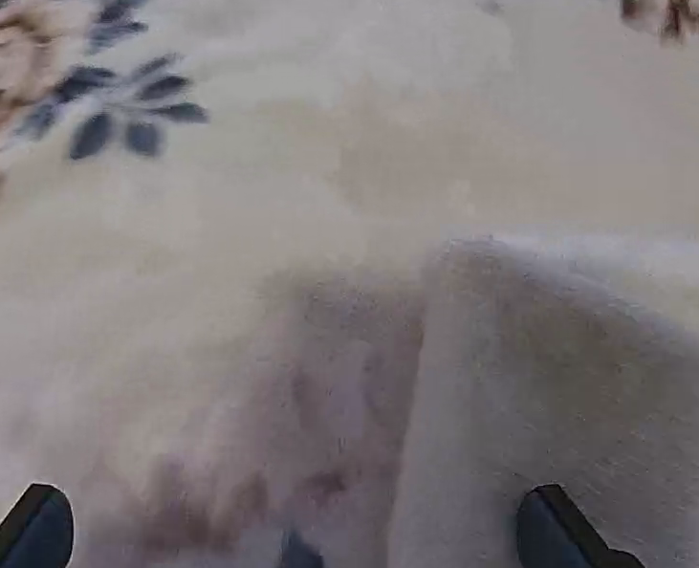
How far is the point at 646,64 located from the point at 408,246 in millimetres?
148

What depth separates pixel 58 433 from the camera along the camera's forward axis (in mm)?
155

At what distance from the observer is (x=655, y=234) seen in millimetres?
184

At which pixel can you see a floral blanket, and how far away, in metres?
(190, 170), 0.195 metres

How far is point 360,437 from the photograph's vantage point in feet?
0.518

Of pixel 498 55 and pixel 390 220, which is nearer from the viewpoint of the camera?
pixel 390 220

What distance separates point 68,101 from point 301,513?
18.1 cm

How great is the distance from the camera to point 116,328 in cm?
17.0

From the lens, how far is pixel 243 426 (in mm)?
158

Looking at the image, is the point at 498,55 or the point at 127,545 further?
the point at 498,55

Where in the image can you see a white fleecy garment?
(555,438)

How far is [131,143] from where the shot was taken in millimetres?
201

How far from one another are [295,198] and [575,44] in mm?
143

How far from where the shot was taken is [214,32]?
0.226 metres

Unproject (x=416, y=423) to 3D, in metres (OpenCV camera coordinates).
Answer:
(0.018, 0.036, 0.151)

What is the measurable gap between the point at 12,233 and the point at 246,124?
0.307ft

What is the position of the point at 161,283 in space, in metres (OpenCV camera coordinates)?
(-0.059, 0.000, 0.177)

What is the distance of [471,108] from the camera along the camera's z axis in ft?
0.681

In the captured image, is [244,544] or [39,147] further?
[39,147]
